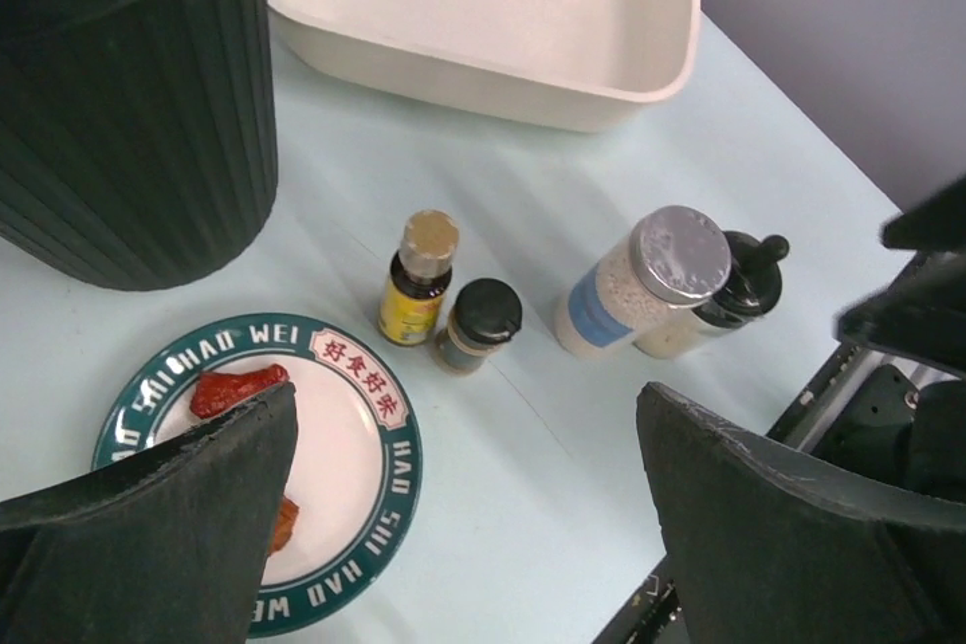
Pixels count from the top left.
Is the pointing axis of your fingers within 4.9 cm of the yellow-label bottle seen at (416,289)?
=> no
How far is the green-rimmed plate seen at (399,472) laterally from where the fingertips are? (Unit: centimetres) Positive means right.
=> -4.7
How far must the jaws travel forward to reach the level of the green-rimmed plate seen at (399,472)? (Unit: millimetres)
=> 91
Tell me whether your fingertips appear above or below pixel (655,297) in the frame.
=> below
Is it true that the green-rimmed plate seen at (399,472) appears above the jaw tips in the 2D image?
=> no
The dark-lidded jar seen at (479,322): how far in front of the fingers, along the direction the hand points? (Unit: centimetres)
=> 13.4
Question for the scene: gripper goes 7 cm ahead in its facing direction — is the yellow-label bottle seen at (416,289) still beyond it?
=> yes
